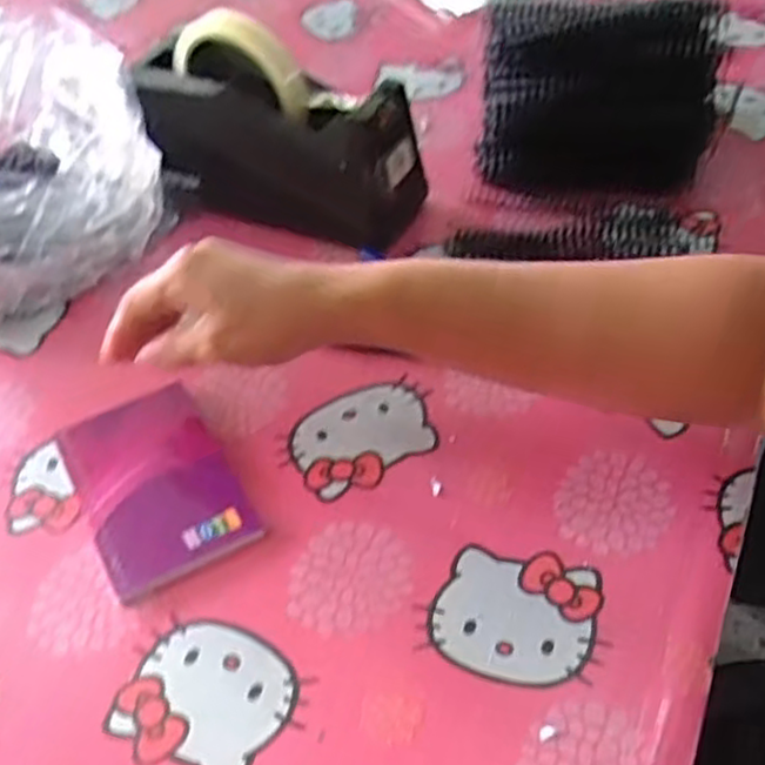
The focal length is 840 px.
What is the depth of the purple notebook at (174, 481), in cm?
47.0
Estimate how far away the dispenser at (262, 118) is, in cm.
58.4
